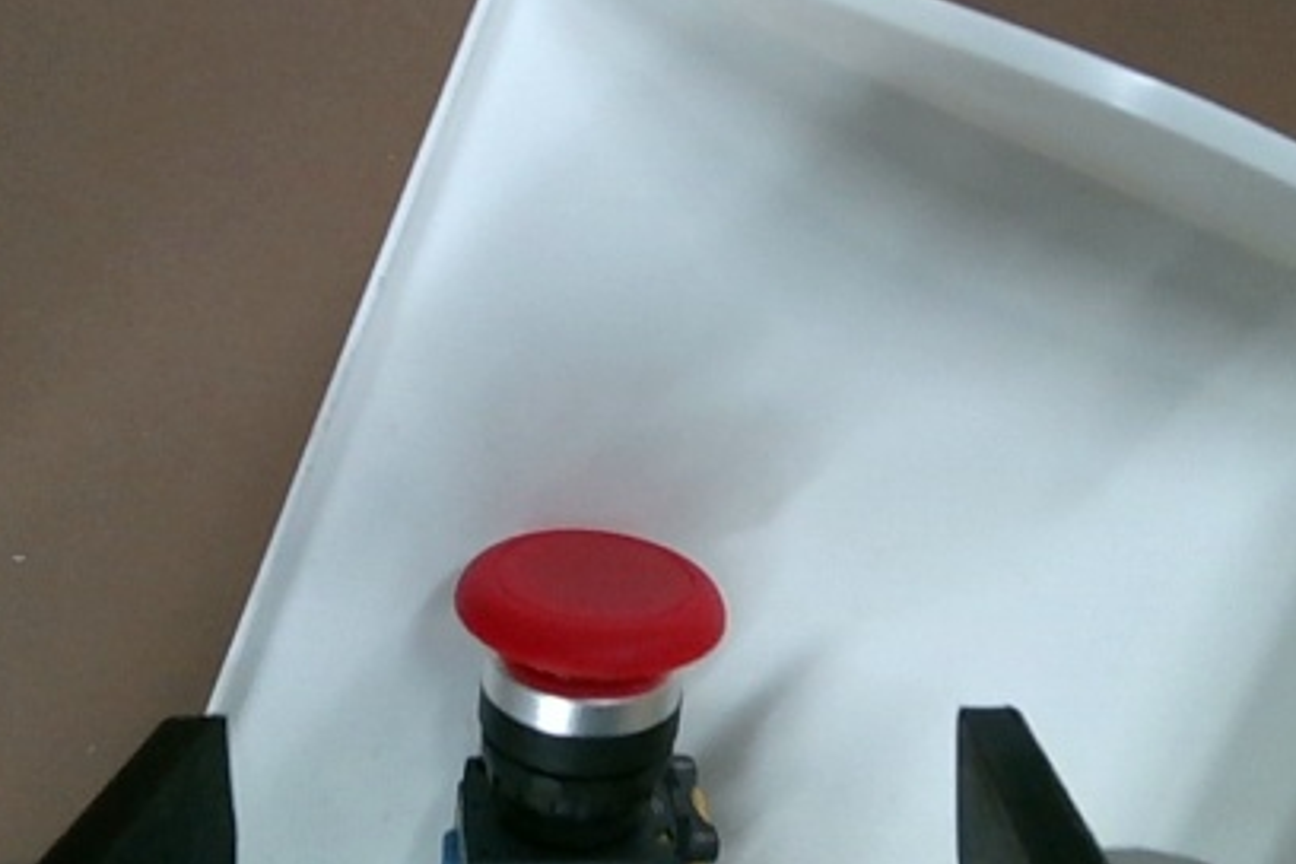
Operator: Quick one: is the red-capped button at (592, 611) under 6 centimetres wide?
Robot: Yep.
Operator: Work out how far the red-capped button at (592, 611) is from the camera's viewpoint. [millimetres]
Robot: ~166 millimetres.
